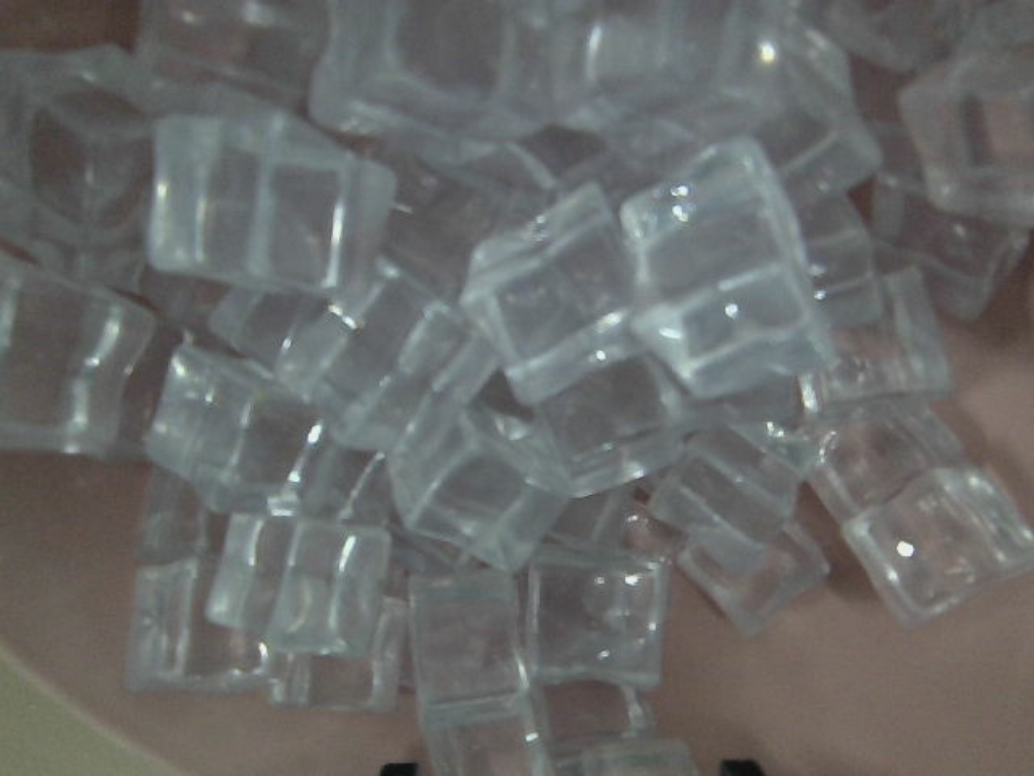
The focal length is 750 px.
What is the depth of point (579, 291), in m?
0.107
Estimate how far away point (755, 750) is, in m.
0.157
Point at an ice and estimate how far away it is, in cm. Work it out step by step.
Position in the image: (949, 537)
Endpoints: (909, 486), (974, 592)
Apparent size = √((974 - 909)² + (592 - 486)²) = 124 px
Actual size ≈ 2.2 cm
Depth = focal length × actual size / apparent size = 750 × 2.2 / 124 = 13.3 cm
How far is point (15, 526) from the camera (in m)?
0.132
